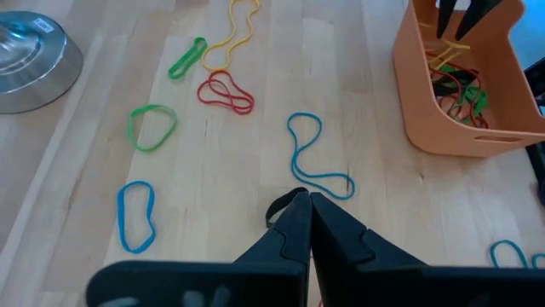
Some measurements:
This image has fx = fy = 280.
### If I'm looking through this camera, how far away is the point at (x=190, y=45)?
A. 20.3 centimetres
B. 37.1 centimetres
B.

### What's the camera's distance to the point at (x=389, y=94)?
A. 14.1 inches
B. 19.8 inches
A.

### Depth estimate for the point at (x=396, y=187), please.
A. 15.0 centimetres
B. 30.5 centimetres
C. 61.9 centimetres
B.

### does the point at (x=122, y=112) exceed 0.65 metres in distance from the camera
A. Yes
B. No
B.

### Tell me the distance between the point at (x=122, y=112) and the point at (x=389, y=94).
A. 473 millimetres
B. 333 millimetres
B.

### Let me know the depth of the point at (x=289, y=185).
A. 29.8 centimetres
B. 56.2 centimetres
A.

